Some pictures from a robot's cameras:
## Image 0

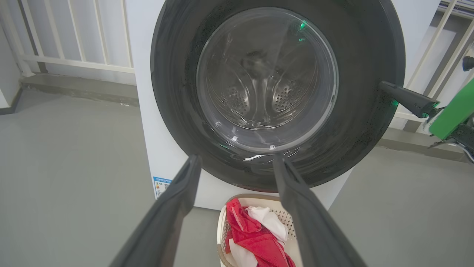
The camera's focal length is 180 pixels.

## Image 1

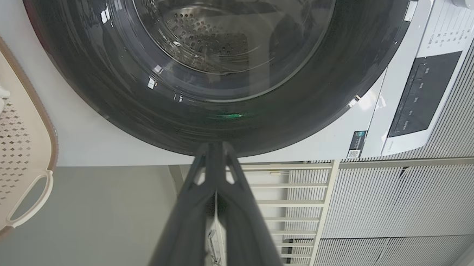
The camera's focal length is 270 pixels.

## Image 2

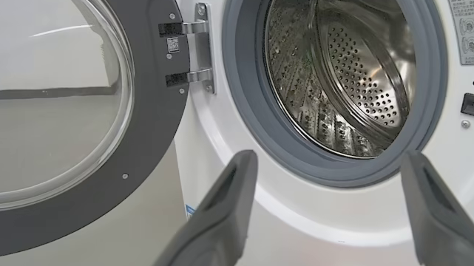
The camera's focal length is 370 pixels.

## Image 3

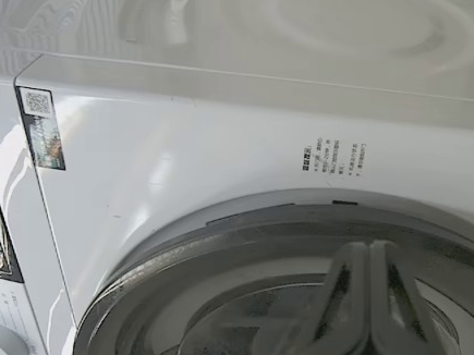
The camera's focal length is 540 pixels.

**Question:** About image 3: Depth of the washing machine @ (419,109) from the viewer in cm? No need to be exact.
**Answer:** Around 41 cm

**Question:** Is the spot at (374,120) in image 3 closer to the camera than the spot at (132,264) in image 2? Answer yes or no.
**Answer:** Yes

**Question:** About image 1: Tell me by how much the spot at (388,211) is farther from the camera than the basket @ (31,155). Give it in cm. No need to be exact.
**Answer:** Around 177 cm

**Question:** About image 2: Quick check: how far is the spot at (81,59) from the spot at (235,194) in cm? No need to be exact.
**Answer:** Around 46 cm

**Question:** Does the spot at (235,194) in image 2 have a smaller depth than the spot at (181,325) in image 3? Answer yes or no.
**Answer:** Yes

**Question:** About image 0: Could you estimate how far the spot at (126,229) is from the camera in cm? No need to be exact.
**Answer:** Around 58 cm

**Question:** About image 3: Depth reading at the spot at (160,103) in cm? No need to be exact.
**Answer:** Around 42 cm

